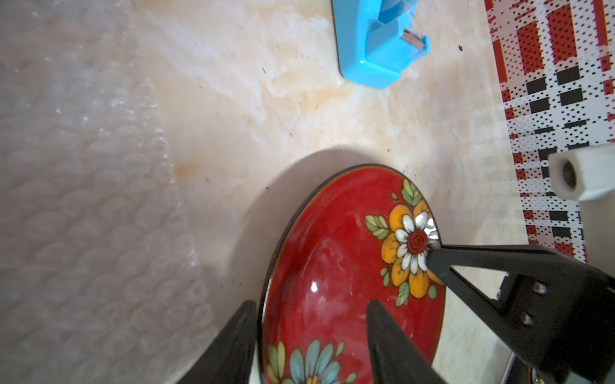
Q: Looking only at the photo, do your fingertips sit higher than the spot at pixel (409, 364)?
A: yes
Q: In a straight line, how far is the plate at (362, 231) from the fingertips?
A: 0.067 m
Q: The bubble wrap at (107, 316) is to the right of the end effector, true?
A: no
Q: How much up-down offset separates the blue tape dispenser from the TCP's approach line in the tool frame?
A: up: 0.102 m
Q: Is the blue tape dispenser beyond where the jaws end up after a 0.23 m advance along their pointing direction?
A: no
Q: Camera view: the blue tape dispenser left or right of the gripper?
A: right
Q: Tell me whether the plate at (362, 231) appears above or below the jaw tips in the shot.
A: above
